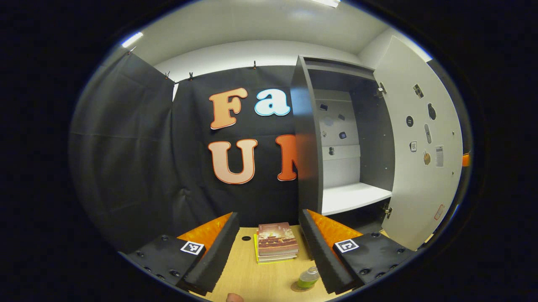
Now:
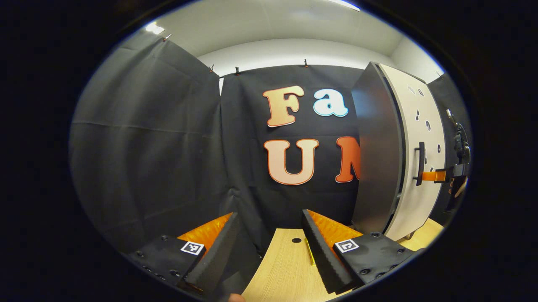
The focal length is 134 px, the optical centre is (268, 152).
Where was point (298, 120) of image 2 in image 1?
[239, 121]
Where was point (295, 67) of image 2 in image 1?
[243, 69]
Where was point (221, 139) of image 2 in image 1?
[171, 143]
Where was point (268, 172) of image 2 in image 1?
[214, 172]
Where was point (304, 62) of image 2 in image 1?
[253, 64]
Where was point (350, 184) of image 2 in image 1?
[293, 182]
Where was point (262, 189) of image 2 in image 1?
[212, 189]
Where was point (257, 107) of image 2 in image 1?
[203, 111]
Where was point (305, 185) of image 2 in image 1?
[248, 184]
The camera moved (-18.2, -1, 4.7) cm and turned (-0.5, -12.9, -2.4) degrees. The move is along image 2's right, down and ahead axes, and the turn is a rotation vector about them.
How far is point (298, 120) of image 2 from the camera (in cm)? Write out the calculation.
Same point in image 1: (239, 121)
Lens distortion: too large to triangulate
Depth by eye ≈ 82.3 cm
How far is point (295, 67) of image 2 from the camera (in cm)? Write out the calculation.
Same point in image 1: (243, 69)
Lens distortion: too large to triangulate
Depth by eye ≈ 85.1 cm
